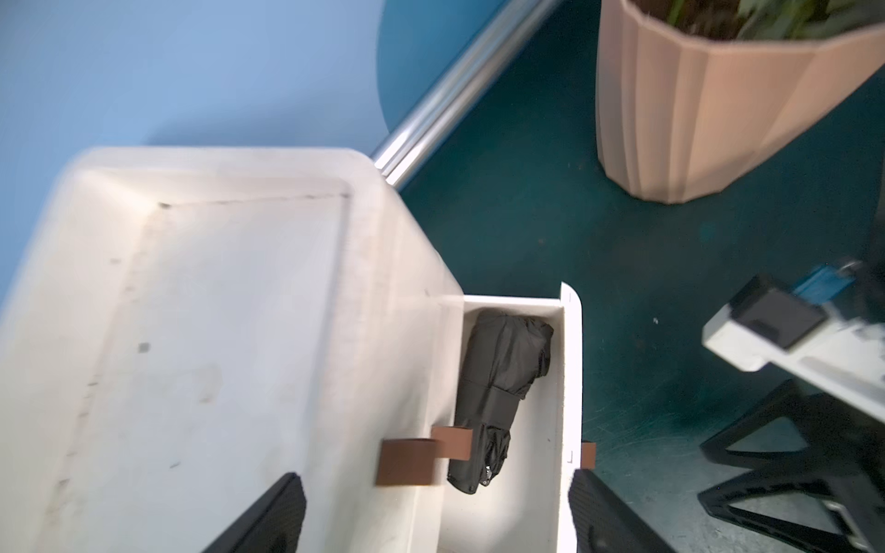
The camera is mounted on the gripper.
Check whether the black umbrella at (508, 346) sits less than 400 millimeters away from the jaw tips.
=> Yes.
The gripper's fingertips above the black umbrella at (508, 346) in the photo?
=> No.
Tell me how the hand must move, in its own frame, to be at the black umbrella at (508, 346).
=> Right 65 millimeters, then down 81 millimeters, then forward 169 millimeters.
